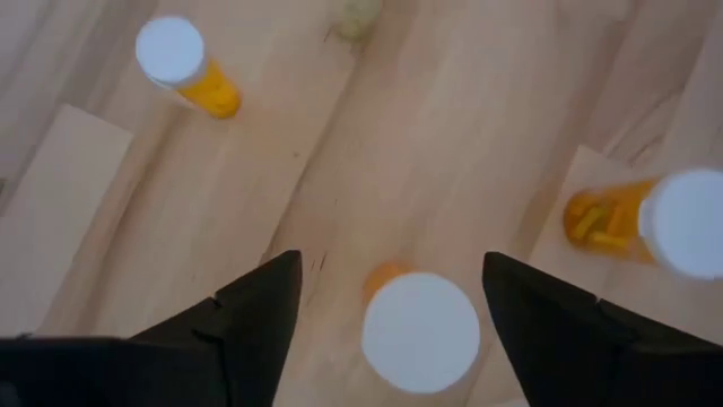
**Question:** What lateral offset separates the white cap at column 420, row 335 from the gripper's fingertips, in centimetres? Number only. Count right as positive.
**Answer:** +1.2

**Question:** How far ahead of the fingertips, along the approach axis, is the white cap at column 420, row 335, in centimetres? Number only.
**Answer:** 2.1

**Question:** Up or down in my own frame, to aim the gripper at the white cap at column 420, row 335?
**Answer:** down

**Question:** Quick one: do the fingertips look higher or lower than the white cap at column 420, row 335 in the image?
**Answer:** higher

